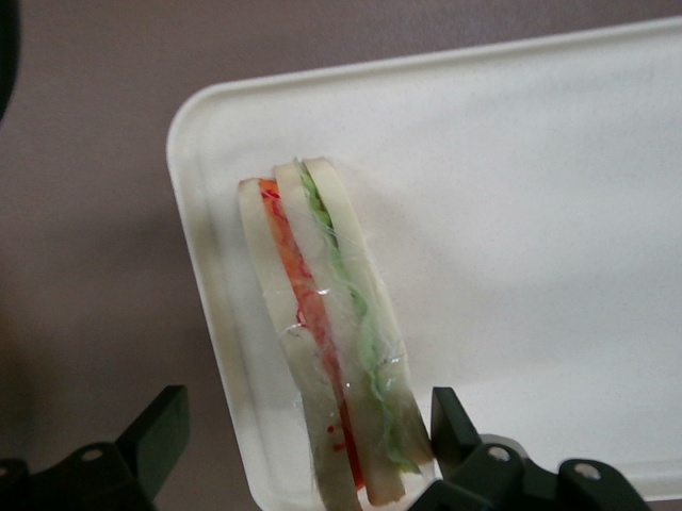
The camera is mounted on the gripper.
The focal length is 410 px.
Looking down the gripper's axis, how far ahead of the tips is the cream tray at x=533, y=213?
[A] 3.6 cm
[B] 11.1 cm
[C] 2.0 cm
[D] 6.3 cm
[D]
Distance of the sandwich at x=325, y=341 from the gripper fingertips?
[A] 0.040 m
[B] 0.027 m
[B]
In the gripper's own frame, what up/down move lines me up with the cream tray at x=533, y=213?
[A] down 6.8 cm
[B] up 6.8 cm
[B]
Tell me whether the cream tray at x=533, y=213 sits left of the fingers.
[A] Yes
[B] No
[B]
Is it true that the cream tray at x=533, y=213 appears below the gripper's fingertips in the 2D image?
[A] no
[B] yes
[A]
